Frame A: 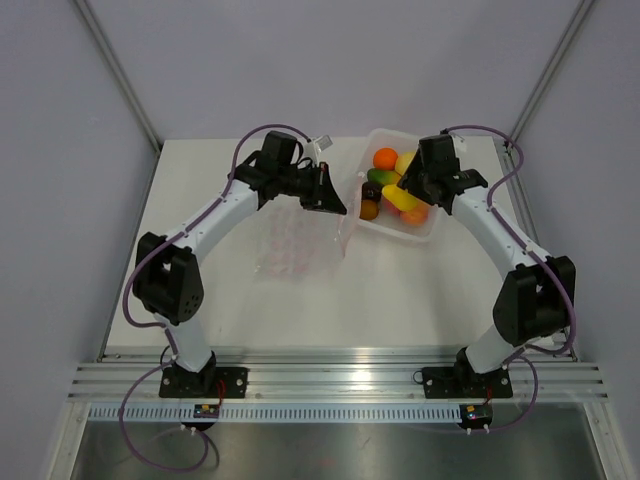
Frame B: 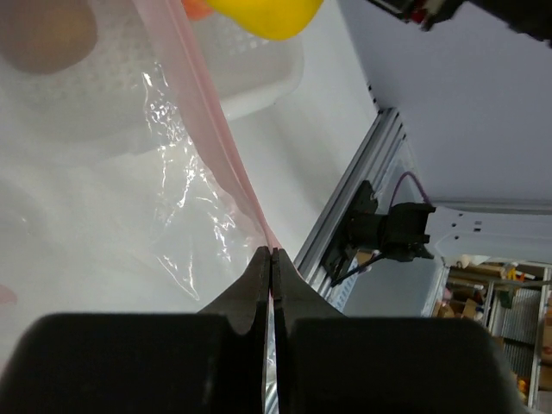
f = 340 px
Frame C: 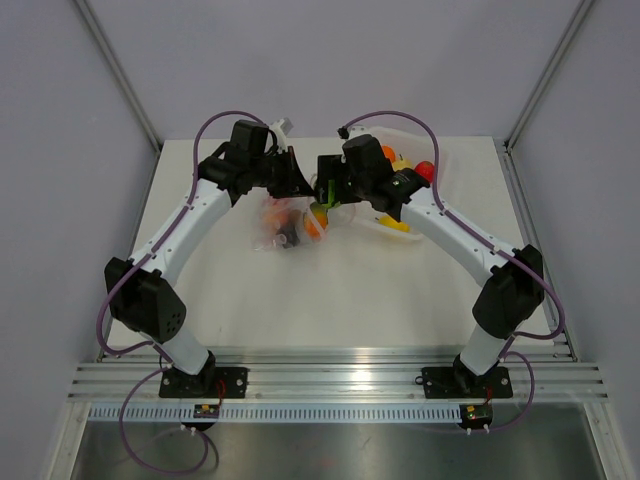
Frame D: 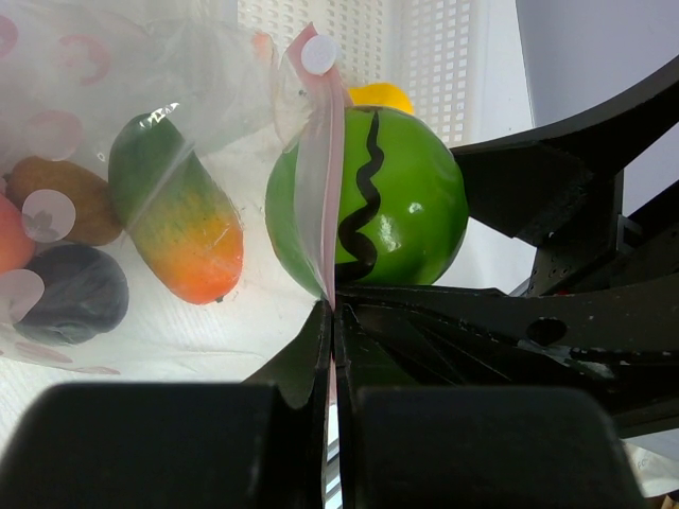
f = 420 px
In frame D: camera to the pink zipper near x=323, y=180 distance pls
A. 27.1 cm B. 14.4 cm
B.

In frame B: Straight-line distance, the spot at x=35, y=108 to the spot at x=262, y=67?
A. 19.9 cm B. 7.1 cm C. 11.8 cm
A.

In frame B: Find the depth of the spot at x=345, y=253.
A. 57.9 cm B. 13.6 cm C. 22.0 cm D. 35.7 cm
A.

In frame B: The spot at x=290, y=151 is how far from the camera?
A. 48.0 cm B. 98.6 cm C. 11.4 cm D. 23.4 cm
A.

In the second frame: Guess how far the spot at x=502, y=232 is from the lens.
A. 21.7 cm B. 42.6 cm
B.

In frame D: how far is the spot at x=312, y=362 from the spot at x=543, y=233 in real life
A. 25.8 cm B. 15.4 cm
B.

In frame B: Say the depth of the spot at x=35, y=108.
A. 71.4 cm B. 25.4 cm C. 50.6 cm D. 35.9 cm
B.

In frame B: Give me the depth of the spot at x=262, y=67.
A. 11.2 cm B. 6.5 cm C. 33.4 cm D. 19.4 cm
C.

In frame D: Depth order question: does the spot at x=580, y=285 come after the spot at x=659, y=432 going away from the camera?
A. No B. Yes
B.

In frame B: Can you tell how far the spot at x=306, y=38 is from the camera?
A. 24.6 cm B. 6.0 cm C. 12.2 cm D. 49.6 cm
D.

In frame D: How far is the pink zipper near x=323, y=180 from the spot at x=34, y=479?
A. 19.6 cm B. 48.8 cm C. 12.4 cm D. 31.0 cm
C.

